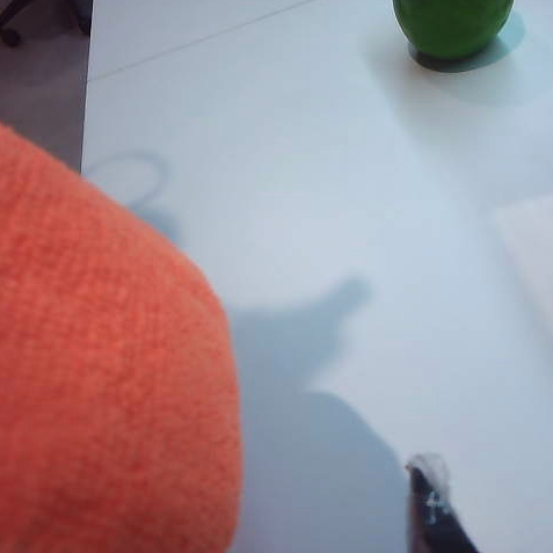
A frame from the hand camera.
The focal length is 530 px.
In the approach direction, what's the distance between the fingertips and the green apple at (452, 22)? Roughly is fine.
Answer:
305 mm.
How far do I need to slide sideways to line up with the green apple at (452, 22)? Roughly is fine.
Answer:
Right 64 mm.
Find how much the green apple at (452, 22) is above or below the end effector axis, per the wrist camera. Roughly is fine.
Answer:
Up 42 mm.
